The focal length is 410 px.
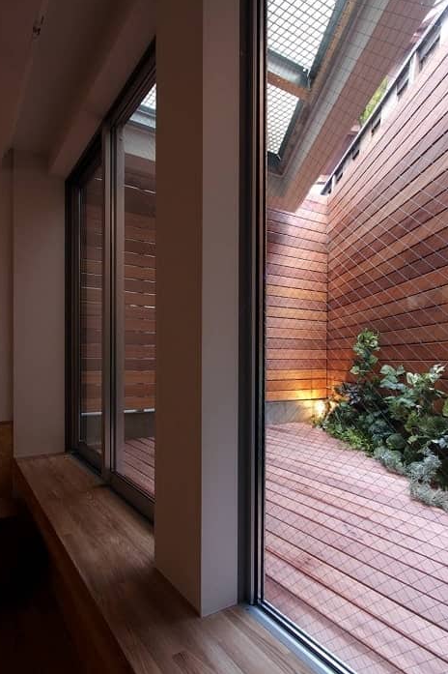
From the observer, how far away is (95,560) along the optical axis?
135cm

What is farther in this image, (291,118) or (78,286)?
(78,286)

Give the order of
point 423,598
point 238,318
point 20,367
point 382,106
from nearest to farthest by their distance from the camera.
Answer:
1. point 423,598
2. point 382,106
3. point 238,318
4. point 20,367

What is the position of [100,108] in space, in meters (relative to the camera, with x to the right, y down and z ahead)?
(-0.66, -1.22, 2.23)

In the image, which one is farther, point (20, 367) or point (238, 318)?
point (20, 367)

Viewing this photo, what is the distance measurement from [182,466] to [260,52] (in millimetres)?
1199

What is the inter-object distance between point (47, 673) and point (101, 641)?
2.82 ft

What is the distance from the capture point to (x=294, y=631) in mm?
973

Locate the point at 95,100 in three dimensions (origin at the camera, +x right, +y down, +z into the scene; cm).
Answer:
(-67, -122, 215)

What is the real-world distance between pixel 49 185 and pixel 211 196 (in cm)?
237

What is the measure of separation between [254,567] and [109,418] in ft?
4.39

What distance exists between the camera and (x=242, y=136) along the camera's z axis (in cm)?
120

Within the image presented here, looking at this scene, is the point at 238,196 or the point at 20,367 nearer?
the point at 238,196

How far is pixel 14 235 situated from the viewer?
2842mm

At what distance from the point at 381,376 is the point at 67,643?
6.32 ft

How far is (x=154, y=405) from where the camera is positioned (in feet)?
4.15

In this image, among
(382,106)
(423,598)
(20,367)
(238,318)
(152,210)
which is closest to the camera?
(423,598)

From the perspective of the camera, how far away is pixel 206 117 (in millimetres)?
1104

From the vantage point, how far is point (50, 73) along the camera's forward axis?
2129 millimetres

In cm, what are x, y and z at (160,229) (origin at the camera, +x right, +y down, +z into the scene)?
(-20, -33, 127)

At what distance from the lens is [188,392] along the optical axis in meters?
1.11

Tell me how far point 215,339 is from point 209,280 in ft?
0.52

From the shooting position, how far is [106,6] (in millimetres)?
1748
